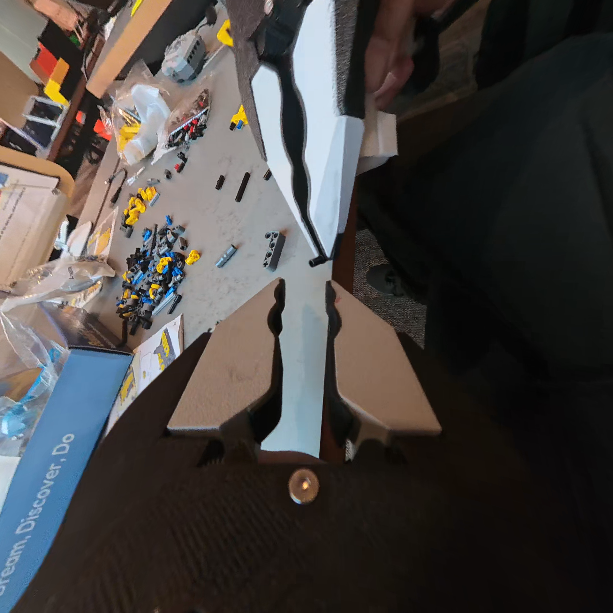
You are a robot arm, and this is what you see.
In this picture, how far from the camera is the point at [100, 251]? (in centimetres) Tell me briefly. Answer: Close to 47.4 centimetres.
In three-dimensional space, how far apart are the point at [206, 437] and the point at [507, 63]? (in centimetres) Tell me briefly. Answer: Roughly 83.3 centimetres in a straight line.
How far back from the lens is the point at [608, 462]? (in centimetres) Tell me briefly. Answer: 14.9 centimetres or so.
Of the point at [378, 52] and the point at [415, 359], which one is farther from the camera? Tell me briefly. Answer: I think the point at [378, 52].
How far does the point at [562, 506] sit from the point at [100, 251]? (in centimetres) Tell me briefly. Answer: Close to 66.0 centimetres.
